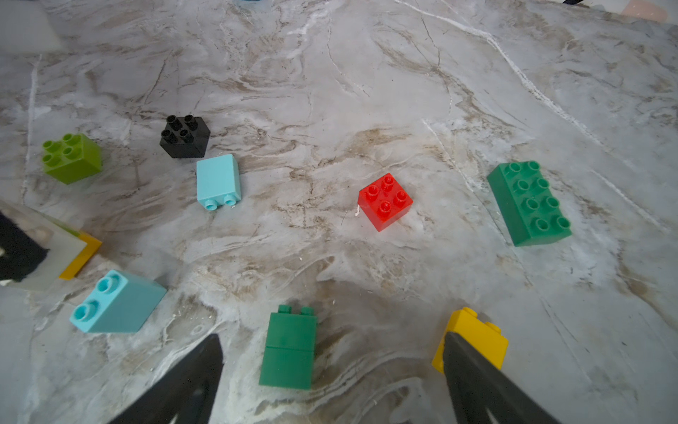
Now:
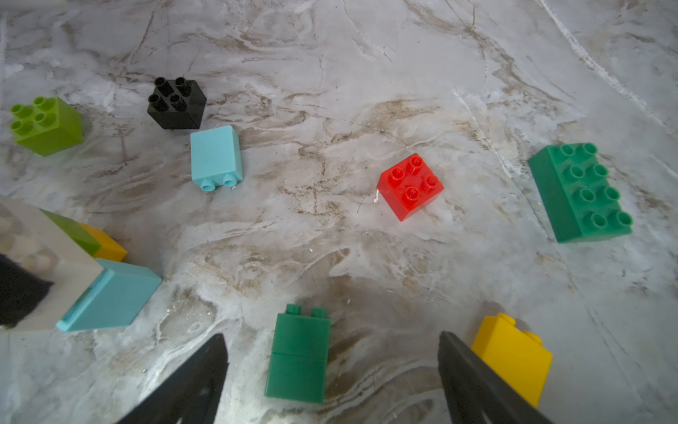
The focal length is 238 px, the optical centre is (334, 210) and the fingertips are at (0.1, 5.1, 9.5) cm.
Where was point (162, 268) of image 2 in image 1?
[168, 278]
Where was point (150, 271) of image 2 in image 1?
[158, 281]
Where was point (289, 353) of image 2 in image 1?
[280, 346]
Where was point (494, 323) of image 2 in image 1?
[458, 315]
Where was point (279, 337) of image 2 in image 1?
[271, 334]
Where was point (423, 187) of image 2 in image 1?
[395, 201]
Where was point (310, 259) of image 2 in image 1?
[300, 267]
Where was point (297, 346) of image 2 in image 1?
[287, 340]
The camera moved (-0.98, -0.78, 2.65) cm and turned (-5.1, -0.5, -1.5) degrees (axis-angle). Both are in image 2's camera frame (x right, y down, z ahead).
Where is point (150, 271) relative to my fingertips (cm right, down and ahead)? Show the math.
Match in image 1: (158, 281)
Lens distortion: small, but non-square pixels can throw off triangulation
Estimated depth ≈ 16.1 cm
Right of the camera ≈ -12.4 cm
Down from the camera ≈ 3.8 cm
Offset = (right, down, depth) - fingertips = (-12.4, 3.8, 16.1) - (0.1, 5.1, 9.5) = (-12.5, -1.3, 6.6) cm
Would the fingertips close on that exact spot? no
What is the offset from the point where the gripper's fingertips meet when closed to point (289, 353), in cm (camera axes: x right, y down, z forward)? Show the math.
Match in image 1: (280, 346)
Lens distortion: small
Without the rotation = (280, 346) rotated by (5.1, 0.5, 1.5) degrees = (281, 318)
Parallax in y = 318 - 353 = -35 px
Pixels from centre = 318 - 210 = 108 px
Depth = (focal length · move down - pixels from centre · move ahead) / parallax = (238 · (-0.78) - 108 · 2.65) / (-35) = (-185.64 - 286.2) / (-35) = -471.84 / (-35) = 13.5 cm
Right of the camera ≈ -2.5 cm
Down from the camera ≈ 7.5 cm
Offset = (right, down, depth) - fingertips = (-2.5, 7.5, 13.5) - (0.1, 5.1, 9.5) = (-2.6, 2.4, 4.0) cm
Would the fingertips close on that exact spot? no
